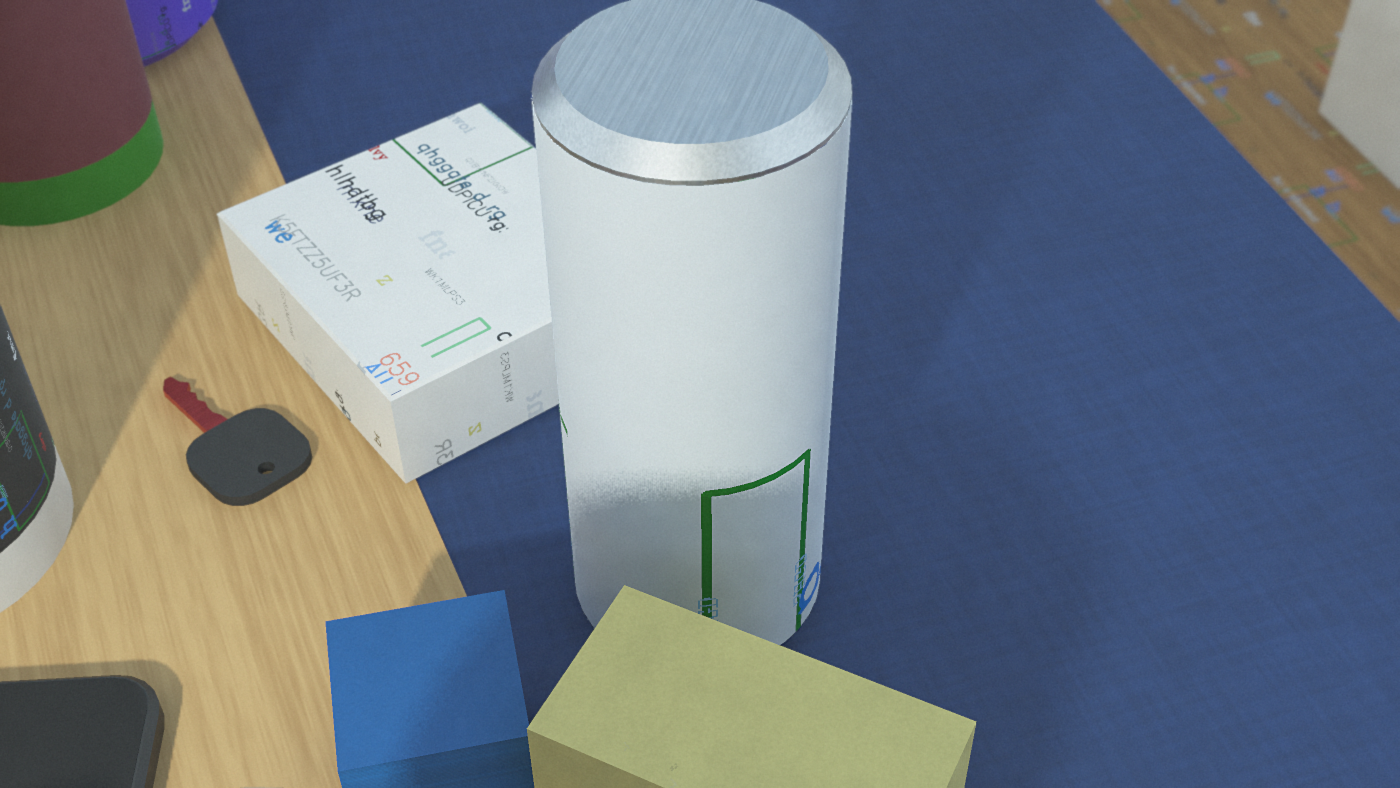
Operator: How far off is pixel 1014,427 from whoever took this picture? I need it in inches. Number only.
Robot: 16.0
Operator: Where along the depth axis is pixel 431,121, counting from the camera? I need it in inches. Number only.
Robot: 19.6
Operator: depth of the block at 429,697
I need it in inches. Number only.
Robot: 12.1
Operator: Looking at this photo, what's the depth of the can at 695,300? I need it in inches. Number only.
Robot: 11.0
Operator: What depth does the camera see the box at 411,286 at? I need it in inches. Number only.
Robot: 15.8
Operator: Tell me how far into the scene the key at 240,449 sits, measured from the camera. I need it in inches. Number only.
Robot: 15.6
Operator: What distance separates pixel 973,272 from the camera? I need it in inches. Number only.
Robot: 17.6
